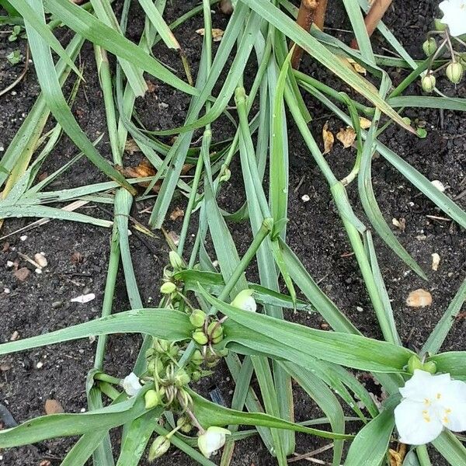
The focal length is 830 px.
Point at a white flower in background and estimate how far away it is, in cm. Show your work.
Location: (212, 440)
Opposite edges: (200, 451), (227, 429)
Span in pixels = √((227 - 200)² + (451 - 429)²) = 35 px
Physical span ≈ 1.6 cm
Depth = focal length · physical span / span in pixels = 830 · 1.6 / 35 = 37.9 cm
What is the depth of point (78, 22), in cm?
48.0
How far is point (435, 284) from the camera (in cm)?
58.7
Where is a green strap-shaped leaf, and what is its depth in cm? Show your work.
Location: (248, 419)
Opposite edges: (194, 408), (351, 437)
Span in pixels = √((351 - 194)² + (437 - 408)²) = 160 px
Physical span ≈ 7.7 cm
Depth = focal length · physical span / span in pixels = 830 · 7.7 / 160 = 39.9 cm
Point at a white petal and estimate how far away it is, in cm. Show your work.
Location: (424, 385)
Opposite edges: (400, 392), (450, 377)
Span in pixels = √((450 - 400)² + (392 - 377)²) = 52 px
Physical span ≈ 2.5 cm
Depth = focal length · physical span / span in pixels = 830 · 2.5 / 52 = 39.9 cm
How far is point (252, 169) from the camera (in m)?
0.526
